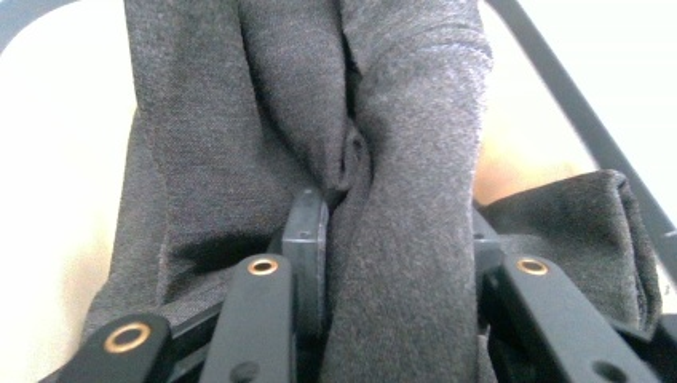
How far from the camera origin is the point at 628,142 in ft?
0.742

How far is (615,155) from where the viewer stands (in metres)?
0.094

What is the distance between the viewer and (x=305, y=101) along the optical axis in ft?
0.324

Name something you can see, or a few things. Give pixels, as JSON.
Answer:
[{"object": "cloth", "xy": [399, 120]}]

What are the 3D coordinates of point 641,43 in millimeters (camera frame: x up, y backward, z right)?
(116, -270, 237)

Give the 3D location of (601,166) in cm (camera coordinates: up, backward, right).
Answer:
(0.7, -9.8, 7.4)

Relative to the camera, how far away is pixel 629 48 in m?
0.266

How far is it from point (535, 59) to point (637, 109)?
0.171 metres

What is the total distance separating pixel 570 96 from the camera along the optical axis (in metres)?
0.122

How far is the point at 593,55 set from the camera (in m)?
0.260

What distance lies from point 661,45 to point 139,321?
15.07 inches

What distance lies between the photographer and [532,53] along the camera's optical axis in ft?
0.437

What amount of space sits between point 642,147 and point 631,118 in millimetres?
23

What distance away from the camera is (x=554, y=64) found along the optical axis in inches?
4.96
